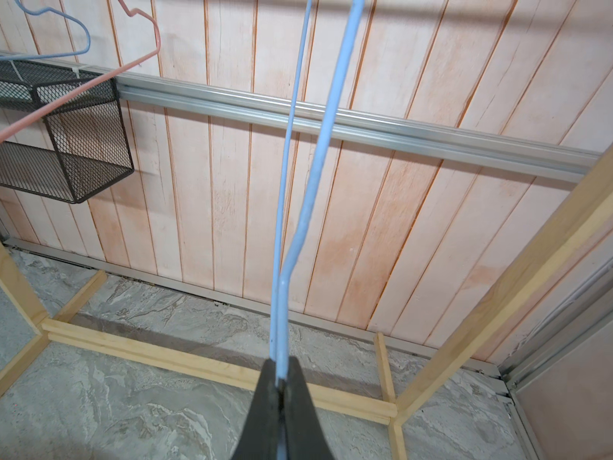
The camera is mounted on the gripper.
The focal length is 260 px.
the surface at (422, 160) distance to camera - 15 inches
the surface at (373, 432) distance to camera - 16 inches
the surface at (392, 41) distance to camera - 12 inches
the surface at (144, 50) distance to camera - 14 inches
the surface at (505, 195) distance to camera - 15 inches
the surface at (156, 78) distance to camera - 13 inches
